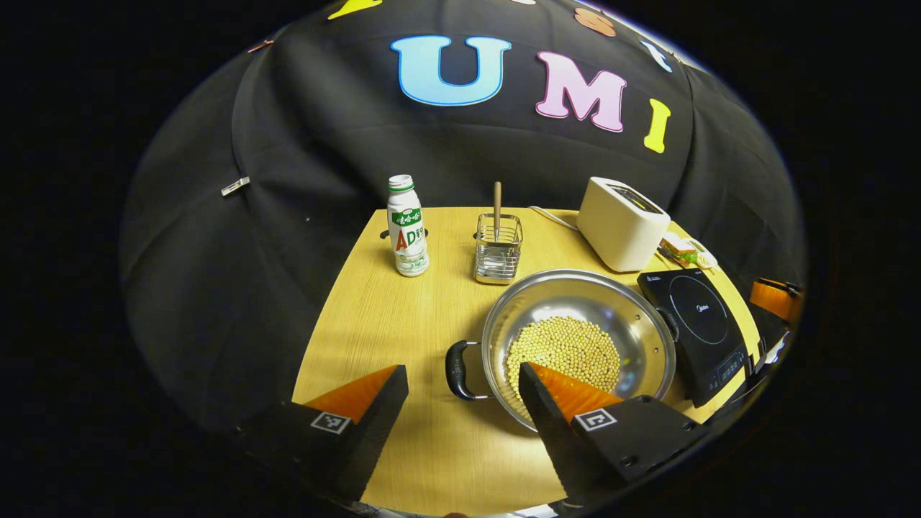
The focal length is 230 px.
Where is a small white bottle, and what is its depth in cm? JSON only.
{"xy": [404, 207], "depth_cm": 33.1}
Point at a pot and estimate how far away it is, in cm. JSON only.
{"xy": [564, 292], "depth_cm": 33.2}
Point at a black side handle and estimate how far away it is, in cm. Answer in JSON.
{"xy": [455, 369], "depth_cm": 20.9}
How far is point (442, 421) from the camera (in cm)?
21.8
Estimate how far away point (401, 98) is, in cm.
45.5
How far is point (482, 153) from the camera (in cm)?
62.3
